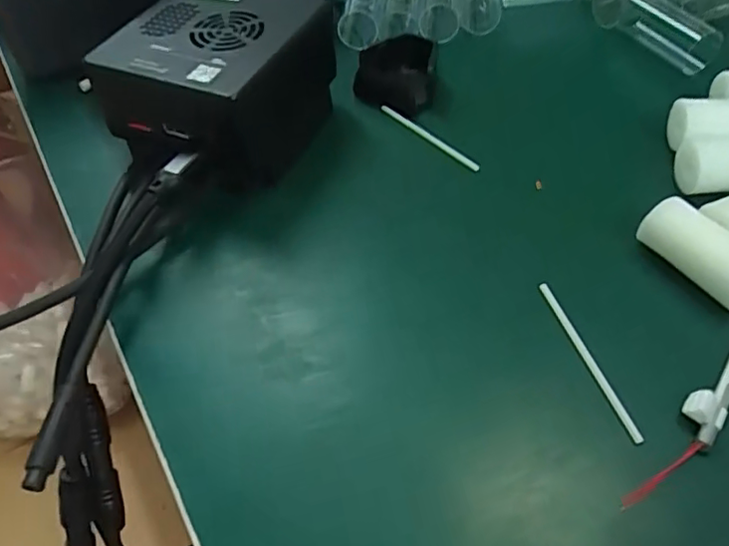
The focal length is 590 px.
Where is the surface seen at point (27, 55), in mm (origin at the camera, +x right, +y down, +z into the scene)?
(-170, -110, 296)

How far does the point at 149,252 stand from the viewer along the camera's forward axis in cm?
22.4

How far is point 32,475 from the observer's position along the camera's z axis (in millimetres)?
161

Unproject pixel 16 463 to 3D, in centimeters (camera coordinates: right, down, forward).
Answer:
(-55.5, 30.4, 93.5)

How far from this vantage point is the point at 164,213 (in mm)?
221

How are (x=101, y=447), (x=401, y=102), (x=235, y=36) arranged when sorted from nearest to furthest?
(x=101, y=447) → (x=235, y=36) → (x=401, y=102)

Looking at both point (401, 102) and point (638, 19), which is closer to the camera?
point (401, 102)

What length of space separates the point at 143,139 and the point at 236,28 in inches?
2.35

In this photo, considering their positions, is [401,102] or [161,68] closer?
[161,68]

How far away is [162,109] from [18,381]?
2.765 feet

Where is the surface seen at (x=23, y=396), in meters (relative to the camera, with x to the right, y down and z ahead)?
(-0.510, 0.184, 0.877)

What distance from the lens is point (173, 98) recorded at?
0.222m

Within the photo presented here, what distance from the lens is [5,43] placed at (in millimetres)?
300

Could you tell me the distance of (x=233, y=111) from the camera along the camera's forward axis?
0.731 ft

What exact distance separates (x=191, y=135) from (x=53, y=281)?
33.31 inches

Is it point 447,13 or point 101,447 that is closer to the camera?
point 101,447

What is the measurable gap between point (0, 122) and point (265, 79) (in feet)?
2.358

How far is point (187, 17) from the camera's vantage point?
244mm

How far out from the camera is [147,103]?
0.228 meters

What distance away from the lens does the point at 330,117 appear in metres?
0.277

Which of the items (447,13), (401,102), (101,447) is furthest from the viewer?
(447,13)

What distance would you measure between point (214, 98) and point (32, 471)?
0.450ft

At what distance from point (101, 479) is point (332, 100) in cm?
18.8
